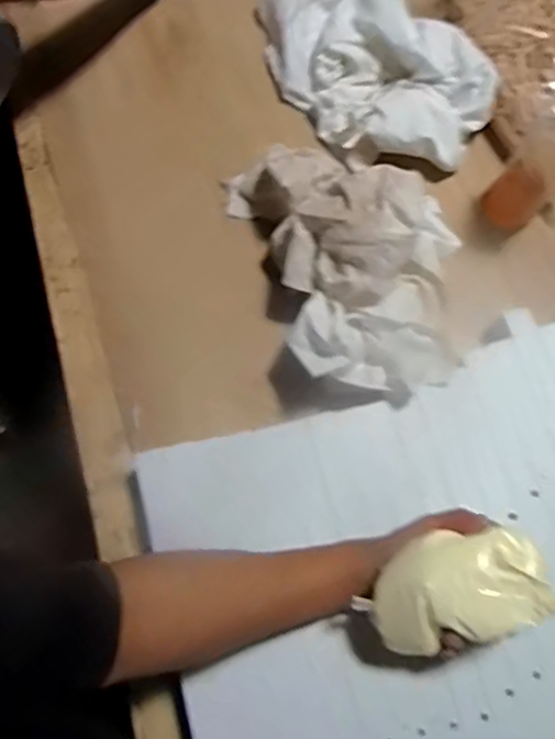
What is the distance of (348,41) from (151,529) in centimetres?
54.0

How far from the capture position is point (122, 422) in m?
0.604

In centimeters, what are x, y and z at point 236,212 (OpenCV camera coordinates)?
(-4.3, -16.8, 65.7)

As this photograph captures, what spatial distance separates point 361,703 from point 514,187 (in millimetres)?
479

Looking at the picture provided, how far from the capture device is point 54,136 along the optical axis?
0.678 m

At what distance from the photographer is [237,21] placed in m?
0.703

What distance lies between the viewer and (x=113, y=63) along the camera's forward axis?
2.308 feet

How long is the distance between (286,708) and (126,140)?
58.3 cm

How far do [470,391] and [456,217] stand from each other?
0.220 metres

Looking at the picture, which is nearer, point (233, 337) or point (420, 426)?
point (420, 426)

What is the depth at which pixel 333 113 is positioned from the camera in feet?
2.170

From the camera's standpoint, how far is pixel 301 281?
0.568m

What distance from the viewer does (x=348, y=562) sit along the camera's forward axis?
1.528ft

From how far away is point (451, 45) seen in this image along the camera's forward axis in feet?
2.036

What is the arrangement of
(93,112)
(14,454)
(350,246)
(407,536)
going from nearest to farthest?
(407,536), (350,246), (93,112), (14,454)

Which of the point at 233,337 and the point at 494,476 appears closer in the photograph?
the point at 494,476

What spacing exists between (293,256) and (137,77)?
31.3cm

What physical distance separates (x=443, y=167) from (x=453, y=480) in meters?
0.326

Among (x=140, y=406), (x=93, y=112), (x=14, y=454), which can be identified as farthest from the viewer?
(x=14, y=454)

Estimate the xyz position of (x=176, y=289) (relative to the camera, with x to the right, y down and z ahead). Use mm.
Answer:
(-104, -83, 638)

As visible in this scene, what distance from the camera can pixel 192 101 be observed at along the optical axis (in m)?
0.690

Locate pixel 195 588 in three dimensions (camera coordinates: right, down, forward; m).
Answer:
(-0.055, 0.147, 0.422)
